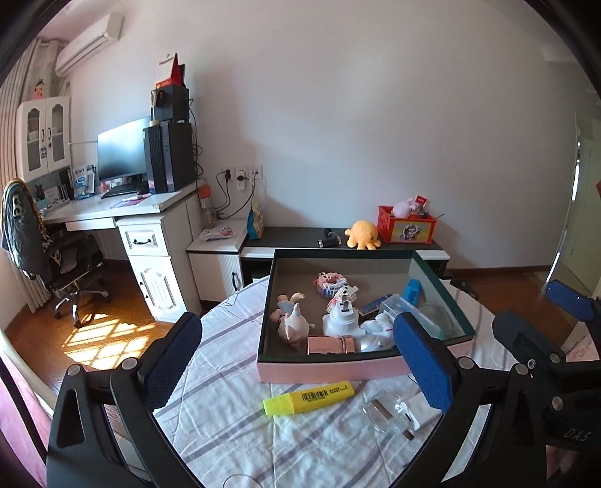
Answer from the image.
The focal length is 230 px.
What's the camera's distance to the spot at (206,146)? Round it. Don't use digits. one hundred twenty-four centimetres
Distance of the spot at (266,142) from the lens? Round it. Don't use digits. one hundred twenty-three centimetres
please estimate depth for the spot at (440,166)
Round it. Don't use digits. one hundred twenty-four centimetres
Does the camera see the spot at (400,311) from a shorter distance than the spot at (123,339)? Write 1 for yes and 0 for no. 1
Camera-to-spot at (289,157) range? Round it. Don't use digits. one hundred twenty-seven centimetres
what's the real distance the spot at (196,221) to the spot at (266,142)
Round it. Don't use digits. sixty-one centimetres
how far is the spot at (206,146) from the spot at (123,339) in real life
Round it. Don't use digits. one hundred twenty-seven centimetres
